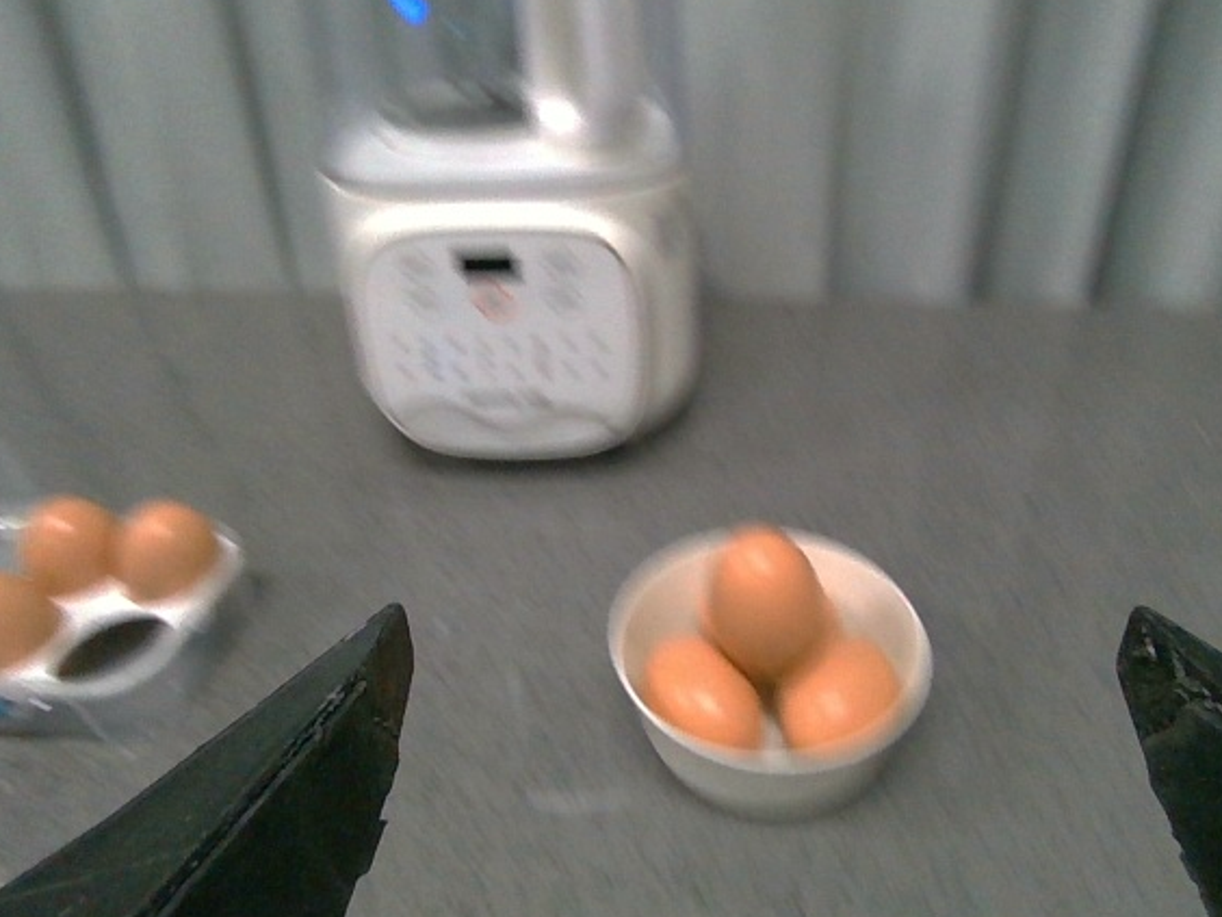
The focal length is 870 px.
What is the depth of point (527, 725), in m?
0.35
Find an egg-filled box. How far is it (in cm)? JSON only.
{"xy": [98, 660], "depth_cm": 34.5}
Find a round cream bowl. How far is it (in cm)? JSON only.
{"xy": [772, 781], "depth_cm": 29.5}
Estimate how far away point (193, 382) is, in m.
0.61
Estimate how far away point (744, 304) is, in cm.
71.2
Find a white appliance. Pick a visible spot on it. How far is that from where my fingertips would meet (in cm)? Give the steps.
Where the fingertips would meet: at (747, 628), depth: about 10.0 cm
White appliance: at (512, 222), depth: about 41.7 cm
Forward = object depth - fingertip depth = 41.7 - 10.0 = 31.7 cm
Right of the fingertips: about -8.9 cm
Down from the fingertips: about -12.5 cm
Total distance = sqrt(forward^2 + right^2 + down^2) = sqrt(31.7^2 + (-8.9)^2 + (-12.5)^2) = 35.2 cm
